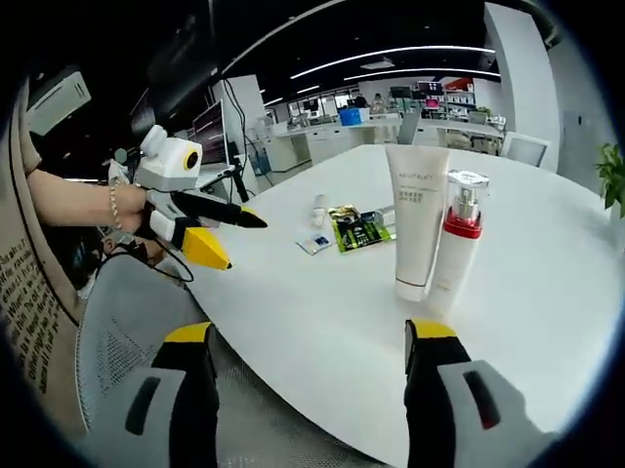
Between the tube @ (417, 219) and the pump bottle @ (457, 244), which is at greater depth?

tube

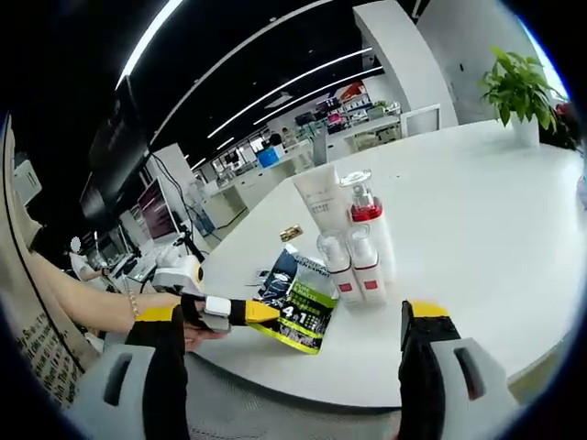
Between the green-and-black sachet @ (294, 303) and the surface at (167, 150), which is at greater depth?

surface at (167, 150)

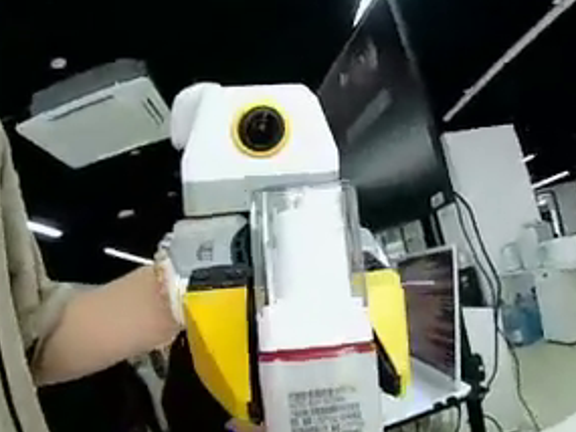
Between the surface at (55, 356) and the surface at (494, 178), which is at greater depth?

surface at (494, 178)

